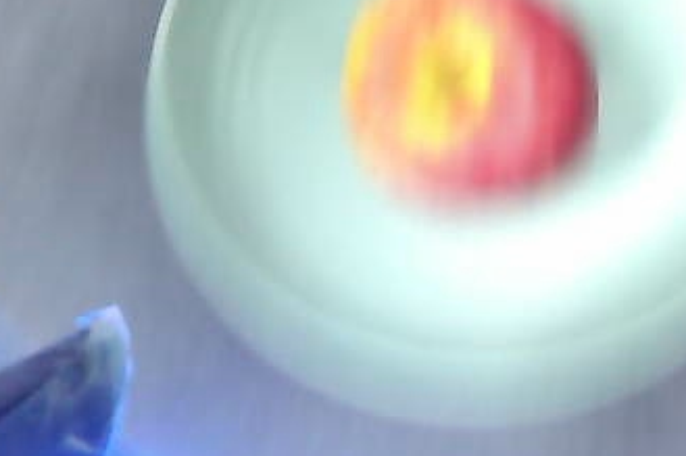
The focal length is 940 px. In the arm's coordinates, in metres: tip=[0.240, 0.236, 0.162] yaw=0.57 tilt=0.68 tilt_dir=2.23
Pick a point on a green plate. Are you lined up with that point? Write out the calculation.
Green plate: at (539, 307)
Where the gripper would land if it went straight down: (489, 405)
Offset right in the image ≈ 0.015 m
Offset up in the image ≈ 0.029 m
Image right, in the arm's axes = (cos(yaw), sin(yaw)) = (cos(0.57), sin(0.57)) = (0.842, 0.540)
Image up, in the arm's axes = (-sin(yaw), cos(yaw)) = (-0.540, 0.842)
Move = offset right * image right + offset up * image up = 0.015 * (0.842, 0.540) + 0.029 * (-0.540, 0.842) = (-0.003, 0.033) m
Target = tip + move = (0.240, 0.236) + (-0.003, 0.033) = (0.237, 0.269) m
Length of the move = sqrt((-0.003)^2 + 0.033^2) = 0.033 m
Lined up (within 0.02 m)? 0.033 >= 0.02, so no
